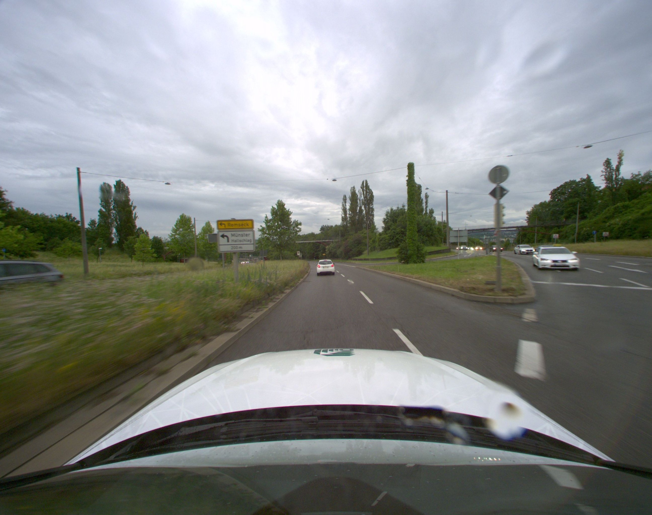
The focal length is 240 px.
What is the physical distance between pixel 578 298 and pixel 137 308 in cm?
1148

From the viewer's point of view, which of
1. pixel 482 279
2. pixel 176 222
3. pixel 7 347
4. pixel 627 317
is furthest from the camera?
pixel 176 222

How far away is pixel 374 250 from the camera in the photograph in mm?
59595

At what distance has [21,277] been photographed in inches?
304

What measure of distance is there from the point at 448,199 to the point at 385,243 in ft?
48.6

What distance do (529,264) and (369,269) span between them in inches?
531

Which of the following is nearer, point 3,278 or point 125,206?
point 3,278

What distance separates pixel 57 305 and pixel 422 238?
52495 millimetres

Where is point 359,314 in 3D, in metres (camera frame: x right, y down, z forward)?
(0.81, 1.59, 6.75)

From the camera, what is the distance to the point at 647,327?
4709 mm

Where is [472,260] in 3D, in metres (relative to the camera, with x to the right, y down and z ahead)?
(13.32, 0.41, 22.97)

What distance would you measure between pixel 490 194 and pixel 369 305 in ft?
18.3

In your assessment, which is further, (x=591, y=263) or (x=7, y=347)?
(x=591, y=263)

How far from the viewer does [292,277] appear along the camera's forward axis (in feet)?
46.8

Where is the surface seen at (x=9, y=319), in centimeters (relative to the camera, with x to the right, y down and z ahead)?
(-440, 86, 334)

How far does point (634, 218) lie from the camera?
47697 mm

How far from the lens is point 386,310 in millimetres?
7011

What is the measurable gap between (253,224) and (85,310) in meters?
5.07

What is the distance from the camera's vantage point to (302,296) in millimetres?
10241

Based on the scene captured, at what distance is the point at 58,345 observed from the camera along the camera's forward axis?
243 cm

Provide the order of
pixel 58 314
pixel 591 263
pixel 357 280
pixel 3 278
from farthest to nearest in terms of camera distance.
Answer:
pixel 591 263
pixel 357 280
pixel 3 278
pixel 58 314

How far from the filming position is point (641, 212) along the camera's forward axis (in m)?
48.6

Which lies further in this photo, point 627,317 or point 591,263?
point 591,263
